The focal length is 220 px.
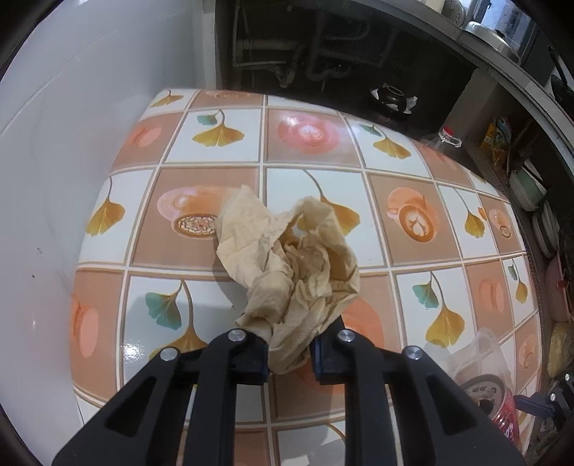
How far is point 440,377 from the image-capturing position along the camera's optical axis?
0.159 ft

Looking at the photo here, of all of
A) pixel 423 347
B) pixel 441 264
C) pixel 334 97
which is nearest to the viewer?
pixel 423 347

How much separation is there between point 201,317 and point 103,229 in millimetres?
114

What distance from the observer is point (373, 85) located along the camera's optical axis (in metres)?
0.833

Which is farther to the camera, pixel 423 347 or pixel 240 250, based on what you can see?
pixel 423 347

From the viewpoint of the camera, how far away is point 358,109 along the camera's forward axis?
875mm

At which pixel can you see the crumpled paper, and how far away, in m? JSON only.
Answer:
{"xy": [290, 258], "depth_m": 0.093}

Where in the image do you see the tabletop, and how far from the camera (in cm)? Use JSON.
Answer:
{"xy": [412, 286], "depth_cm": 15.3}

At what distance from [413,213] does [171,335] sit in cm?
22.2

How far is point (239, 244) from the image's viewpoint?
0.368 feet

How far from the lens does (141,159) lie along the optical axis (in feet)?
0.566

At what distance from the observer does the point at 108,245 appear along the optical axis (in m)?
0.129

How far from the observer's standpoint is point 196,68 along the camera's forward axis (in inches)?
21.12

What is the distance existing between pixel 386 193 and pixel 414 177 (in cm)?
5.6

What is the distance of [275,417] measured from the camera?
0.333 feet

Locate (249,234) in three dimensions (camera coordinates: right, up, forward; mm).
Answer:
(-20, 3, 114)

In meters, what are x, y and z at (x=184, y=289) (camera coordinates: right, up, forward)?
(-0.066, -0.031, 0.128)

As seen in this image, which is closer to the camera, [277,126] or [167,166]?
[167,166]

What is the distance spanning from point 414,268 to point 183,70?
660mm
